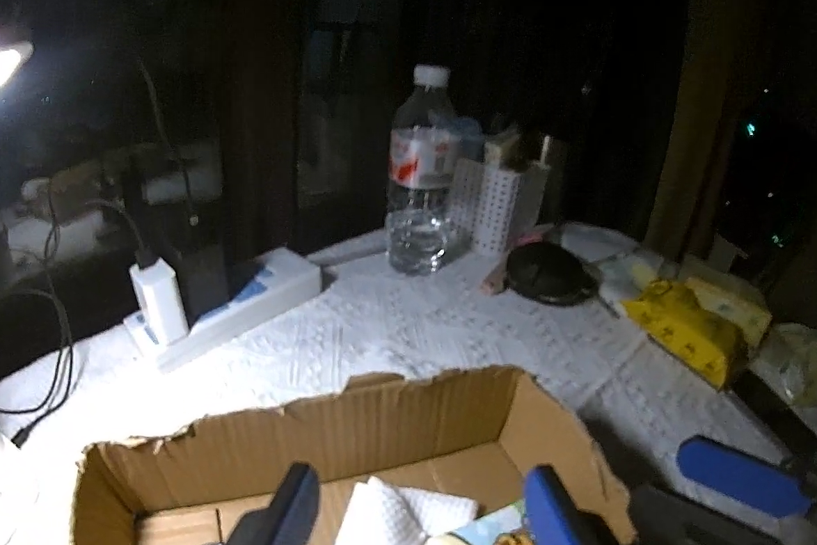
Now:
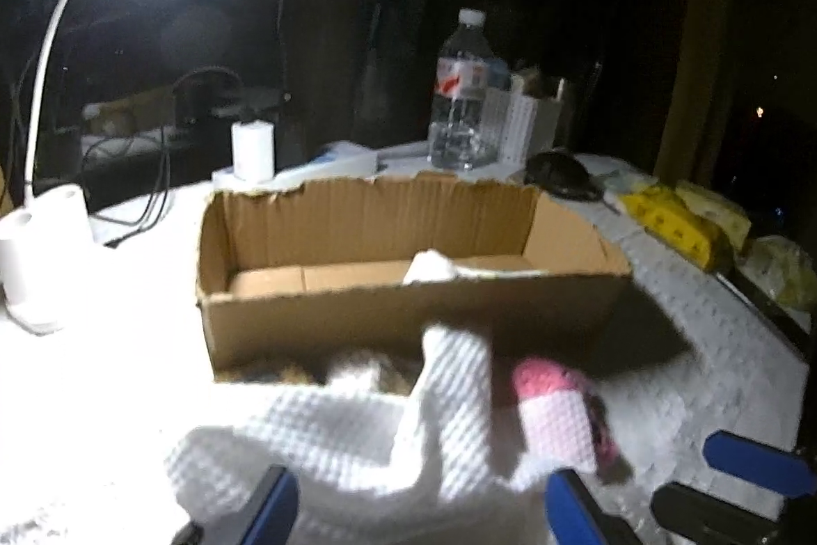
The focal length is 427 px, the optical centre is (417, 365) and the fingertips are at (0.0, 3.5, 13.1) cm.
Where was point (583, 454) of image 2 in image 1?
out of view
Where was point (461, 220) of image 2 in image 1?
[413, 427]
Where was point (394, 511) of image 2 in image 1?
out of view
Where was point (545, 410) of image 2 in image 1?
out of view
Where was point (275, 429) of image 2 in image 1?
out of view
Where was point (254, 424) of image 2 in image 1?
out of view
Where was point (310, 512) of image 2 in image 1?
out of view
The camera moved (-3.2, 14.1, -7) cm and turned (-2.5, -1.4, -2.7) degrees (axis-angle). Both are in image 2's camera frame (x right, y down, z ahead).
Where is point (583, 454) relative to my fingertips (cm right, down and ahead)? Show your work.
Same point in image 1: out of view, so can't triangulate
Depth by eye ≈ 19.0 cm
Right of the camera ≈ 8.0 cm
Down from the camera ≈ 4.2 cm
Offset = (right, down, depth) - fingertips = (8.0, 4.2, 19.0) - (0.0, 3.5, 13.1) = (8.0, 0.7, 5.9) cm
Would closing now pinch that exact spot? no
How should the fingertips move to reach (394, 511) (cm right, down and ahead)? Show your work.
Same point in image 1: out of view, so can't triangulate
Depth by eye ≈ 13.6 cm
Right of the camera ≈ -0.8 cm
Down from the camera ≈ 4.9 cm
Offset = (right, down, depth) - fingertips = (-0.8, 4.9, 13.6) - (0.0, 3.5, 13.1) = (-0.8, 1.4, 0.5) cm
Would closing now pinch that exact spot? maybe
